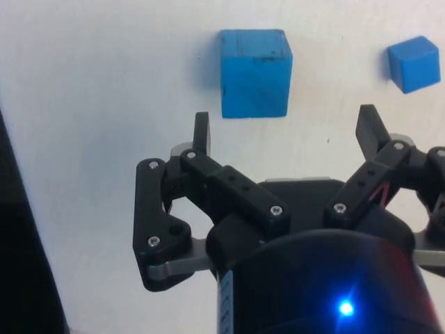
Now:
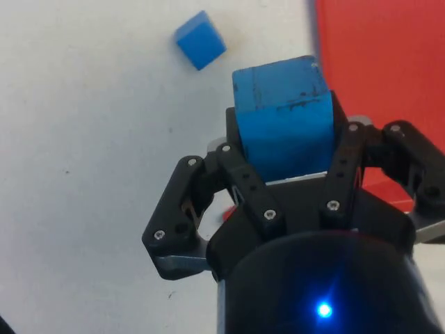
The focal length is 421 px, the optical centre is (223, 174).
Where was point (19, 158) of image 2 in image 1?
[166, 131]
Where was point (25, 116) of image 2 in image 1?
[196, 92]
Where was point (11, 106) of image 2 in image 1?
[187, 78]
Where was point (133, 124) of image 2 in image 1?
[296, 125]
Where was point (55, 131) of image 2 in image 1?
[217, 114]
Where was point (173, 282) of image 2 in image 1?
hidden
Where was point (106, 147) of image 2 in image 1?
[257, 141]
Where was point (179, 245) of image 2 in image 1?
moved
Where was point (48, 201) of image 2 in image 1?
hidden
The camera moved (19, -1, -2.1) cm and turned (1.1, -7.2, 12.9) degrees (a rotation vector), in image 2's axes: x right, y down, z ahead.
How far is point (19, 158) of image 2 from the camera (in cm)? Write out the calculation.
Match in image 1: (166, 131)
Lens distortion: small
Without the rotation = (166, 131) rotated by (-1.1, 7.2, -12.9) degrees = (212, 147)
Parallax in x = 212 − 19 = 193 px
Pixels from centre = 212 − 223 = -11 px
Depth = (focal length × move right − pixels from centre × move ahead) / parallax = (421 × 19 − (-11) × (-2.1)) / 193 = (7999 − 23.1) / 193 = 7975.9 / 193 = 41.3 cm
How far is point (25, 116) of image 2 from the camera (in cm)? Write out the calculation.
Match in image 1: (196, 92)
Lens distortion: small
Without the rotation = (196, 92) rotated by (-1.1, 7.2, -12.9) degrees = (232, 103)
Parallax in x = 232 − 25 = 207 px
Pixels from centre = 232 − 223 = 9 px
Depth = (focal length × move right − pixels from centre × move ahead) / parallax = (421 × 19 − 9 × (-2.1)) / 207 = (7999 − (-18.9)) / 207 = 8017.9 / 207 = 38.7 cm
